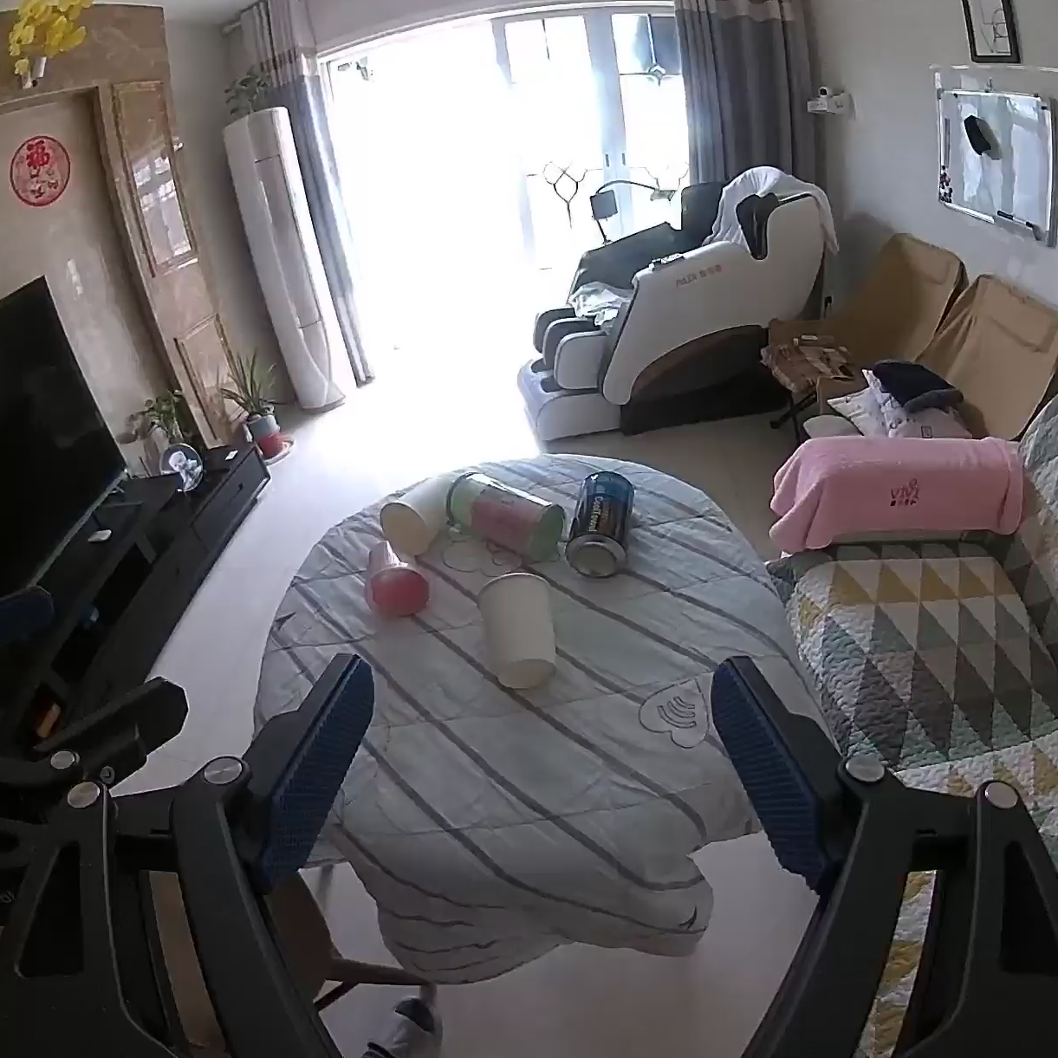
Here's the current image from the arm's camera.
The real-world width of the dark blue can is close to 2.4 inches.
The distance between the lens and the pink cup seen at (x=394, y=589) is 21.3 inches.
Comparing the white paper cup seen at (x=518, y=629) and the quilted sofa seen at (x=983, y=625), the more distant object is the quilted sofa.
The dark blue can and the round table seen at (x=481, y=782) differ in depth, and the closer of them is the round table.
The distance separating the pink cup seen at (x=394, y=589) and the white paper cup seen at (x=518, y=629) is roughly 6.2 inches.
The estimated depth of the cream cup seen at (x=411, y=515) from the camera is 23.6 inches.
